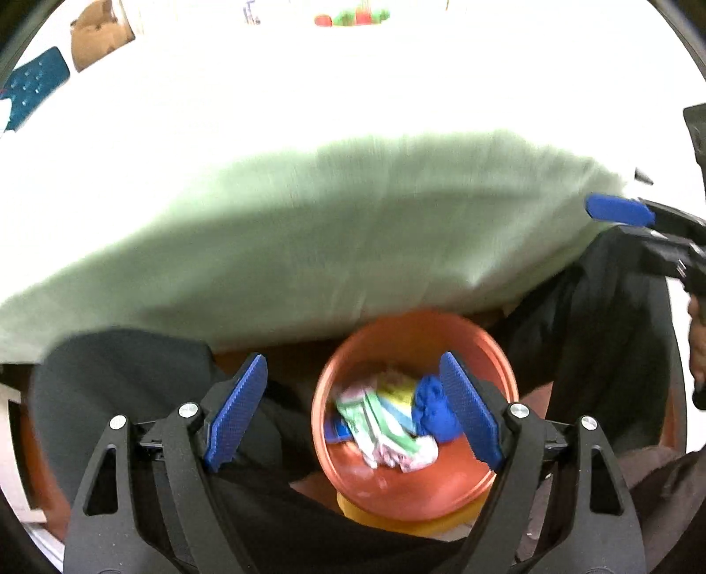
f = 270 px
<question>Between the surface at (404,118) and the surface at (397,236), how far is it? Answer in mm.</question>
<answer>Approximately 71 millimeters.</answer>
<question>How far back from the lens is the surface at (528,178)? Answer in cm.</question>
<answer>Approximately 13.9 centimeters.</answer>
